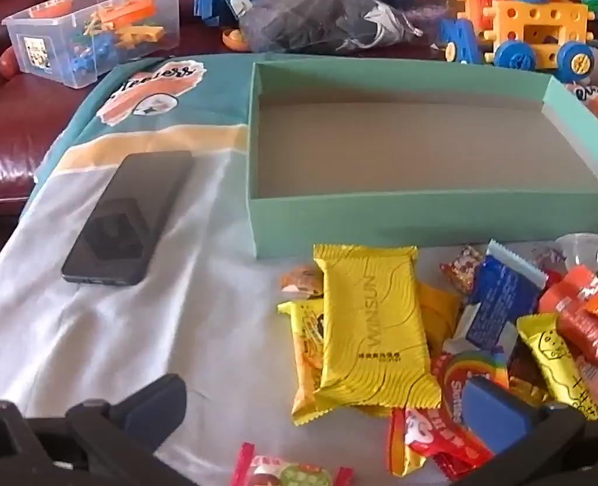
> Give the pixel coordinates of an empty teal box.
x=452, y=210
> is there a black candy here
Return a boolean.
False
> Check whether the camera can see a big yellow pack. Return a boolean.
True
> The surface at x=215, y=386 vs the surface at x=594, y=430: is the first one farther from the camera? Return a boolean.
True
